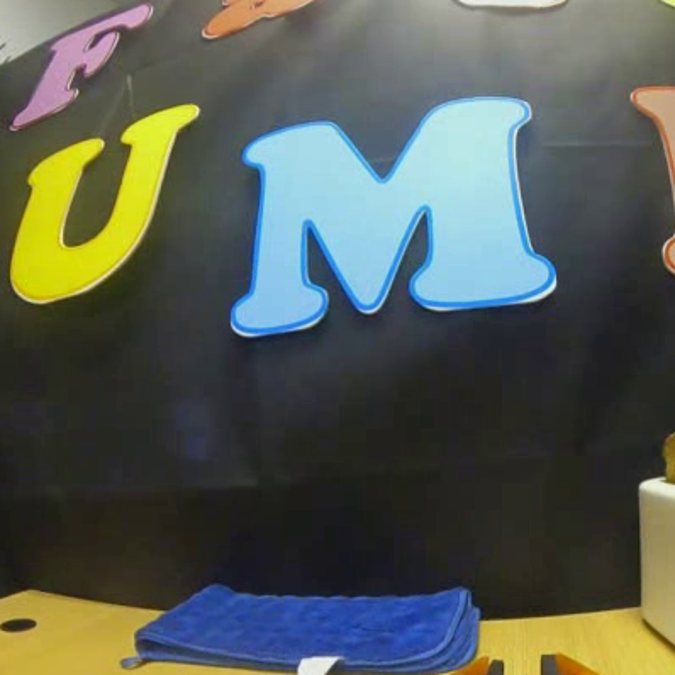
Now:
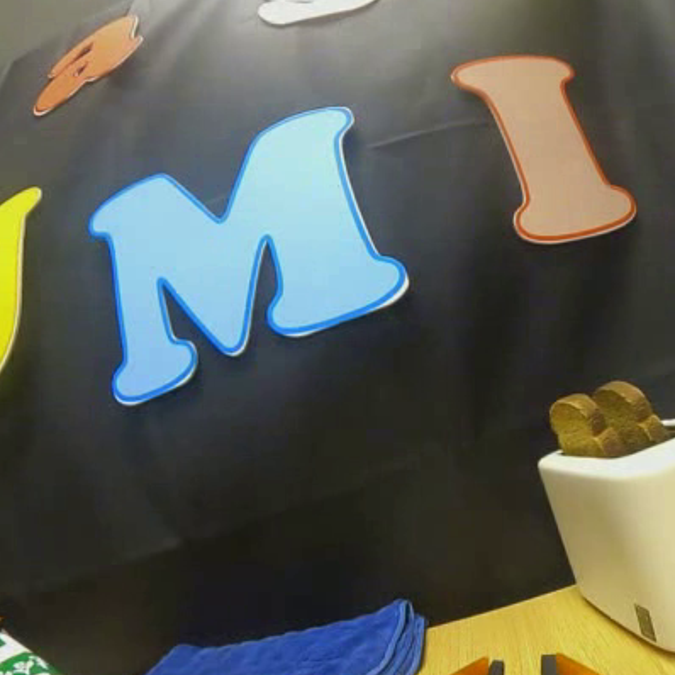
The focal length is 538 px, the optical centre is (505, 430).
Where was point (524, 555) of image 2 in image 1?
[594, 570]
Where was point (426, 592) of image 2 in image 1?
[486, 586]
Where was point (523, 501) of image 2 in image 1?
[607, 518]
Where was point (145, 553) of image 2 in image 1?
[211, 487]
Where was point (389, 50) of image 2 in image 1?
[570, 54]
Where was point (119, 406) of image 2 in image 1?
[232, 334]
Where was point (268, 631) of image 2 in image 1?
[316, 591]
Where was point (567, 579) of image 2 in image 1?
[633, 600]
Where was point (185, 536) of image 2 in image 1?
[260, 480]
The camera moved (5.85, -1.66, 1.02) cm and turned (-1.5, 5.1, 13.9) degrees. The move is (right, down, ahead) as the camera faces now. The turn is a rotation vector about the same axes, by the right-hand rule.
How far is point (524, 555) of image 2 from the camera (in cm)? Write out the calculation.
In image 1: (594, 570)
Lens distortion: too large to triangulate
Depth ≈ 56.5 cm
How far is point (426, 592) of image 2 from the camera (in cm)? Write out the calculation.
In image 1: (486, 586)
Lens distortion: too large to triangulate
Depth ≈ 55.2 cm
